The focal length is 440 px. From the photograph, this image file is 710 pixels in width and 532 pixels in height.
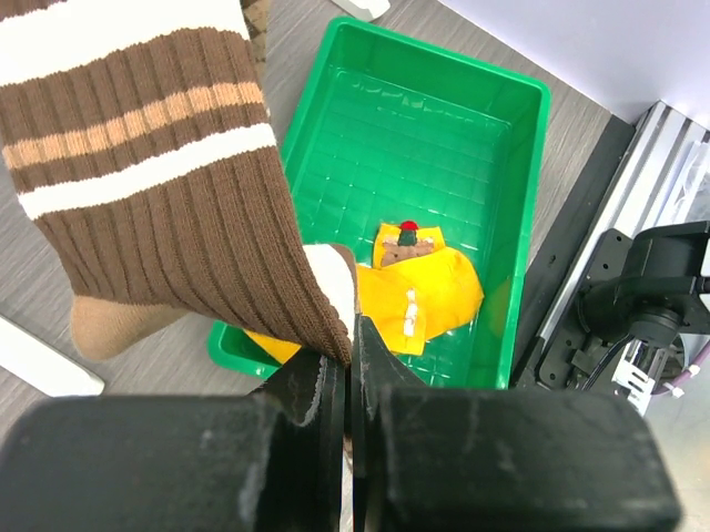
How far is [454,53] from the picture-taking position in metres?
0.456

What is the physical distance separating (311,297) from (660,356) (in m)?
0.486

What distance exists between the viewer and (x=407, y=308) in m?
0.385

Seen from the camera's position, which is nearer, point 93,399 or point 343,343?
point 93,399

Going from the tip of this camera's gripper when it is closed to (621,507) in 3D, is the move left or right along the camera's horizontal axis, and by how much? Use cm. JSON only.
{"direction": "right", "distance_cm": 2.1}

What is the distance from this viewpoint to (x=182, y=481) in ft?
0.097

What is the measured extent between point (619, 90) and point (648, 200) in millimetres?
161

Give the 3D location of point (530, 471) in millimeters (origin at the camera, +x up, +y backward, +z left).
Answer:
(-14, -30, -12)

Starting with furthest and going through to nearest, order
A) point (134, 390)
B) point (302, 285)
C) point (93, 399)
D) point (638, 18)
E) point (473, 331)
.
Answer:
point (638, 18) → point (473, 331) → point (134, 390) → point (302, 285) → point (93, 399)

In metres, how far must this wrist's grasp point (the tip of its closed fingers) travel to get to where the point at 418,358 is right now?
0.283

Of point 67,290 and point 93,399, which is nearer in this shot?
point 93,399

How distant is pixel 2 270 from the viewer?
390 millimetres

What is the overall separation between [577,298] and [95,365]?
0.467m

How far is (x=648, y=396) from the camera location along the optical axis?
44.3 cm

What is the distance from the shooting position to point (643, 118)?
0.565 m

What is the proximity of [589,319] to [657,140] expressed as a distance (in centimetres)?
27.9

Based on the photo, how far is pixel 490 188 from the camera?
486 mm

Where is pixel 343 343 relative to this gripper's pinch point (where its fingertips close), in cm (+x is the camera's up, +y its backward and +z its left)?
(0.0, 4.4, 0.0)

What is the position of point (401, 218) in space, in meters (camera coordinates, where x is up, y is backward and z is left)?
(0.052, -0.459, -0.047)

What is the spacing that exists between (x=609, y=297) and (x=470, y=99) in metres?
0.262

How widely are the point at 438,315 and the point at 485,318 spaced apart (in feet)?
0.162

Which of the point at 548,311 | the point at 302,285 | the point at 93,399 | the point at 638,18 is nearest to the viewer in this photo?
the point at 93,399

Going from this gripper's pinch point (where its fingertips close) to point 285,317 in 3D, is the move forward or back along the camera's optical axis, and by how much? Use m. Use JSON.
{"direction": "back", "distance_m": 0.041}

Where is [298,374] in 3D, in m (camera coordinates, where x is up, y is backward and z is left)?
(-0.021, -0.089, 0.012)

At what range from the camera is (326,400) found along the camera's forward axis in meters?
0.075

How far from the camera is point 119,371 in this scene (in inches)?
14.98

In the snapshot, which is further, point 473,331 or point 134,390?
point 473,331
